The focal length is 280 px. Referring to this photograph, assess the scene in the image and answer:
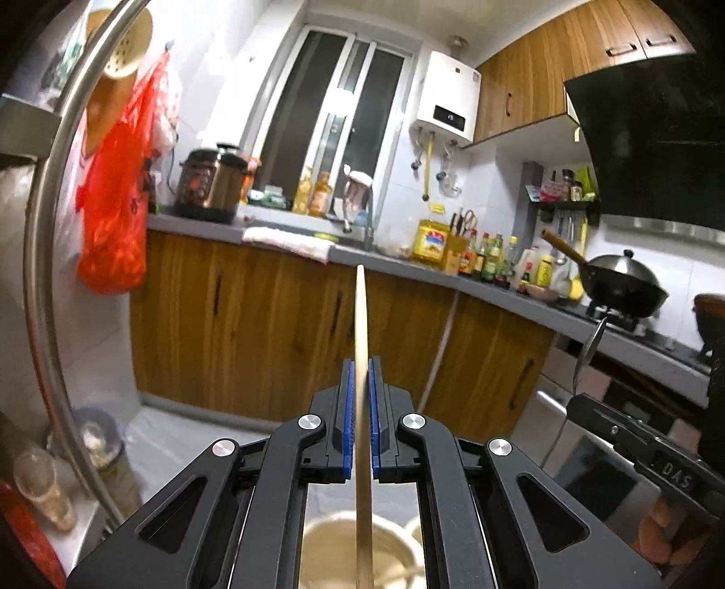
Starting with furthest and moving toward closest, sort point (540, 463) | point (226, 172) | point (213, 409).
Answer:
point (213, 409) > point (226, 172) > point (540, 463)

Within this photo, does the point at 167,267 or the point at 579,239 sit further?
the point at 579,239

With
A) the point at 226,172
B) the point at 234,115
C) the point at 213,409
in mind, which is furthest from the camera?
the point at 234,115

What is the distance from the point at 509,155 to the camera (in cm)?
123.4

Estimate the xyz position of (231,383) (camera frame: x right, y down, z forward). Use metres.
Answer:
(-0.480, 0.303, 0.905)

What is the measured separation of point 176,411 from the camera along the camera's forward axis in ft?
2.92

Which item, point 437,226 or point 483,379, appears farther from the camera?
point 437,226

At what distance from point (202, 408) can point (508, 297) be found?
1.14 meters

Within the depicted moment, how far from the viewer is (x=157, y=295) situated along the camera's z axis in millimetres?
767

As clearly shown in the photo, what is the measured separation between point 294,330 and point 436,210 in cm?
92.8

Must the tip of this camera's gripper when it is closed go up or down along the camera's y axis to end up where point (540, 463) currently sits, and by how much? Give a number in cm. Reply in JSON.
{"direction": "down", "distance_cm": 35.8}

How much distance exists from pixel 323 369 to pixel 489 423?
586mm

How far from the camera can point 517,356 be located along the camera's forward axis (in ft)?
2.18

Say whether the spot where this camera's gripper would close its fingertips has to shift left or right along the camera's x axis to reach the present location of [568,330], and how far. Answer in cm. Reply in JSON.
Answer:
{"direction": "right", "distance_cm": 45.2}

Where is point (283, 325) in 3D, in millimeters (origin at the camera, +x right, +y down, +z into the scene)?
(-263, 82, 896)

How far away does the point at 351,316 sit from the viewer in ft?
3.09

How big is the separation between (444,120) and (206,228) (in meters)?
1.25

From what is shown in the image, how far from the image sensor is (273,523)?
43 mm

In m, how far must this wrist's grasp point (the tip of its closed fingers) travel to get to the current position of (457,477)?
0.08

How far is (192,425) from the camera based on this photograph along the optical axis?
35.31 inches

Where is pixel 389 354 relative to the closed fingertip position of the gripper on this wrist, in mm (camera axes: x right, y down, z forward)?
(98, 164, 878)

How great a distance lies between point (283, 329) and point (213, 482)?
880 mm

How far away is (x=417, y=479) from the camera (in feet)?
0.22

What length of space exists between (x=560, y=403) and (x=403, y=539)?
1.727ft

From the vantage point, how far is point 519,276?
46.02 inches

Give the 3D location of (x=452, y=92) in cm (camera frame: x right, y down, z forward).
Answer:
(49.6, -114.7, 117.4)

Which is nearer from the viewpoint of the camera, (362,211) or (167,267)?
(167,267)
